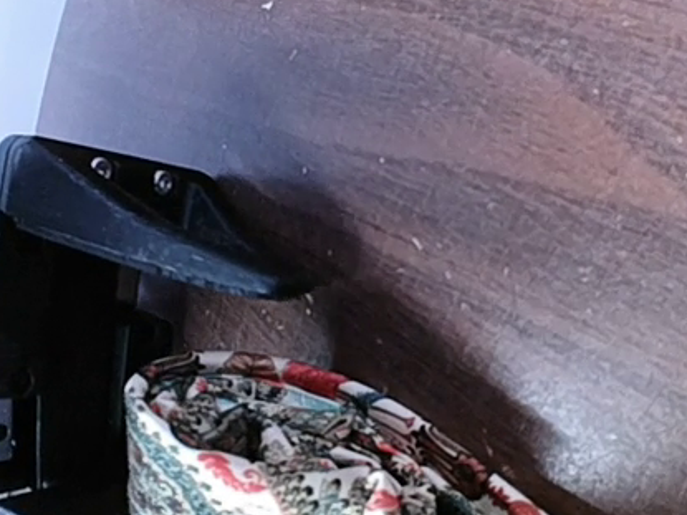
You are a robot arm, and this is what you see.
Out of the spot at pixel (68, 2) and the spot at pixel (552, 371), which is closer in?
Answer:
the spot at pixel (552, 371)
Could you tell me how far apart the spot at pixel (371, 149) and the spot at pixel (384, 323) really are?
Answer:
around 3.6cm
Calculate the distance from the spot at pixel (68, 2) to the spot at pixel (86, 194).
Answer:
around 49.1cm
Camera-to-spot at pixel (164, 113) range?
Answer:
around 21.4cm
